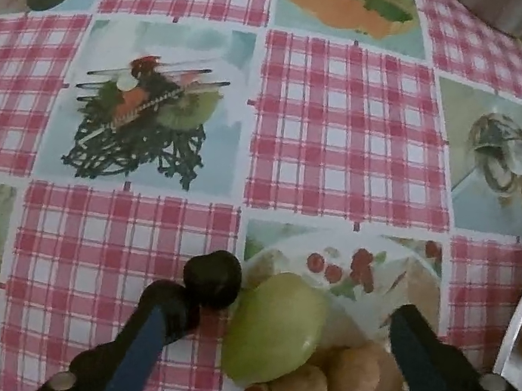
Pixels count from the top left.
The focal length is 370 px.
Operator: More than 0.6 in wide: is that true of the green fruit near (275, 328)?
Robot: yes
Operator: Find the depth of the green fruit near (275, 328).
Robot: about 5.5 in
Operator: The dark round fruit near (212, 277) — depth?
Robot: about 6.2 in
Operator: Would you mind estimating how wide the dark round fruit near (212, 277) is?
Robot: about 1.0 in
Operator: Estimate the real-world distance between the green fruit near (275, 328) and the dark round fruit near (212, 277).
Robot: about 1.4 in
